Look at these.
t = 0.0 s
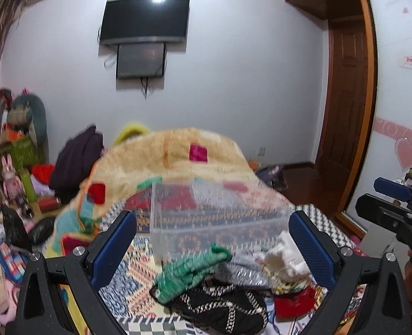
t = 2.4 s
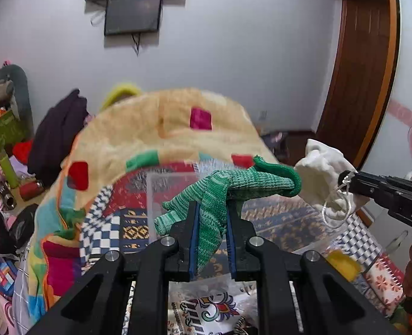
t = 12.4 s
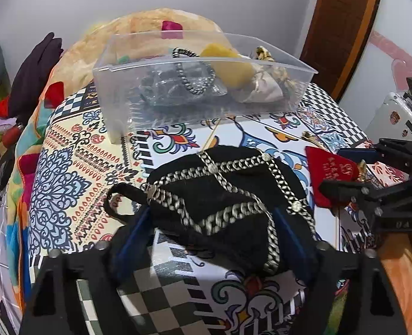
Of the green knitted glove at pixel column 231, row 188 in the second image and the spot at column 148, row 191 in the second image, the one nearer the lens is the green knitted glove at pixel column 231, row 188 in the second image.
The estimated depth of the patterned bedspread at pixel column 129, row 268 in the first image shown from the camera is 9.6 in.
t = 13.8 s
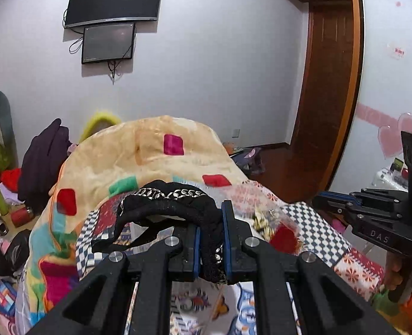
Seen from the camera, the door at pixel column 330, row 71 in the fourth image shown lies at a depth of 57.1 in.
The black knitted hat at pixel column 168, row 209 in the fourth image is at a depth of 4.0 in.
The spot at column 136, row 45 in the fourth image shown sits 43.0 in from the camera.
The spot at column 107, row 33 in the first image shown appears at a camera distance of 39.9 in.
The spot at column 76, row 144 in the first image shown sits 29.4 in from the camera.
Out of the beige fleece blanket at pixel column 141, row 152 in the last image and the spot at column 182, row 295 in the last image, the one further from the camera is the beige fleece blanket at pixel column 141, row 152 in the last image.
